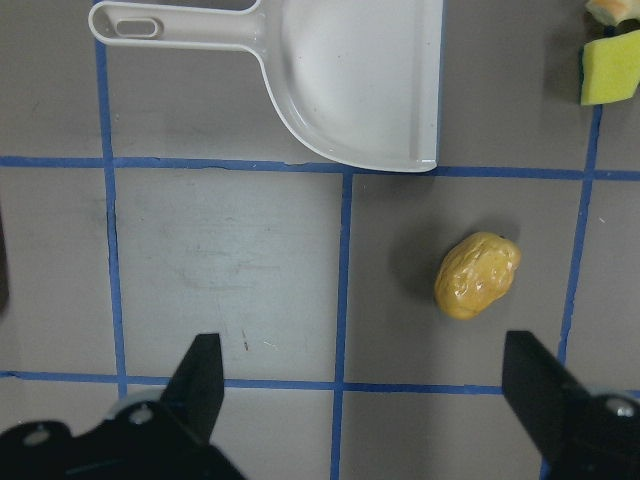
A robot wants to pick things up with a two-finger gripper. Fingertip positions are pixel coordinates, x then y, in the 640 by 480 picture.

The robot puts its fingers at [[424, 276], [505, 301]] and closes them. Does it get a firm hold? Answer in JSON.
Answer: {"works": true}

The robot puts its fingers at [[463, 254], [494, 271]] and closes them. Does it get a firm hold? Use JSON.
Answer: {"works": false, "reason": "too_narrow"}

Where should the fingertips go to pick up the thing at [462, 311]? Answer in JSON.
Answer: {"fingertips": [[429, 260], [513, 287]]}

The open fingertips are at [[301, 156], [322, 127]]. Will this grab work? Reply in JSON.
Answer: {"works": true}

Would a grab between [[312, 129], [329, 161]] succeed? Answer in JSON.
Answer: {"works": false, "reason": "too_narrow"}

